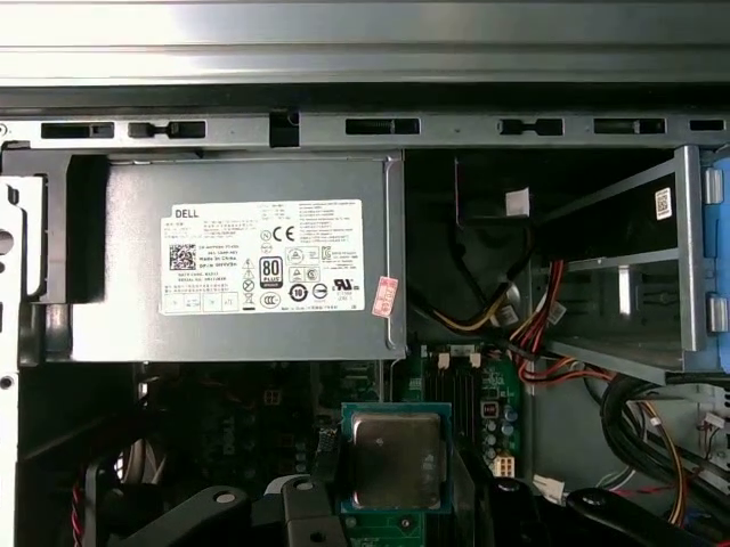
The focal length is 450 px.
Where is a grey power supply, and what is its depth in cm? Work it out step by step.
Pixel: (242, 256)
Edges: (105, 257), (404, 257)
Apparent size = 404 - 105 = 299 px
Physical size ≈ 11.4 cm
Distance from the camera = focal length × physical size / apparent size = 450 × 11.4 / 299 = 17.2 cm
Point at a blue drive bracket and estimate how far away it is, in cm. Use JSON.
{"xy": [715, 215], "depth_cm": 16.9}
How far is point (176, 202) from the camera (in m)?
0.173
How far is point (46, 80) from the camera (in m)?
0.335
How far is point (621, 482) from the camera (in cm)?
29.5
